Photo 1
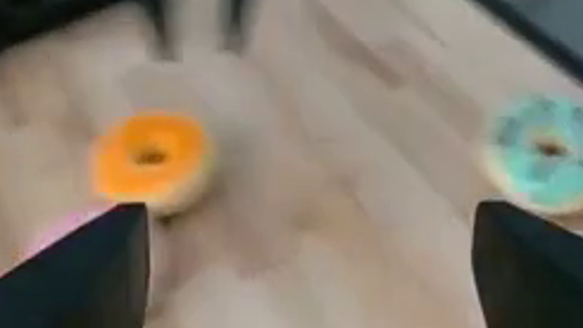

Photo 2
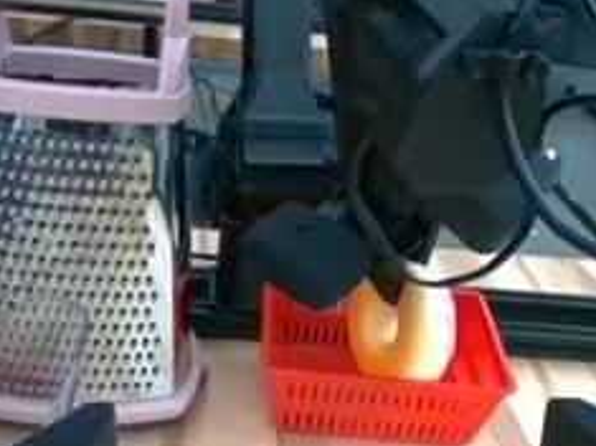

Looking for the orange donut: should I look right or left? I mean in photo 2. right
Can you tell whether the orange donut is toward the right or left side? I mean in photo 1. left
